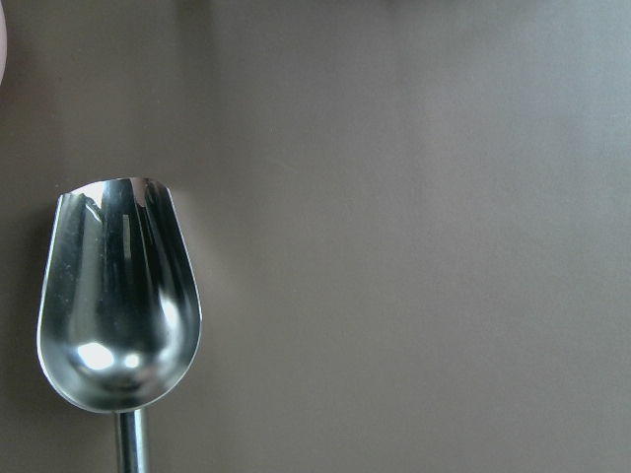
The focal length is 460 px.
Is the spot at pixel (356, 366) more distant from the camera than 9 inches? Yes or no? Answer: yes
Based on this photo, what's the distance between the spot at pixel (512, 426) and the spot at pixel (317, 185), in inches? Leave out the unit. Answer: 9.0
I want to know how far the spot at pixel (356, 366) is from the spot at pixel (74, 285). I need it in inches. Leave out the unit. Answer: 7.8
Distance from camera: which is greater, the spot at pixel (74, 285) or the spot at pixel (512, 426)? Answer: spot at pixel (512, 426)
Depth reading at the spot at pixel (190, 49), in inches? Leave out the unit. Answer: 12.6
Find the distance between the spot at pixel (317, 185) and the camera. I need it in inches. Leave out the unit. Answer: 12.9
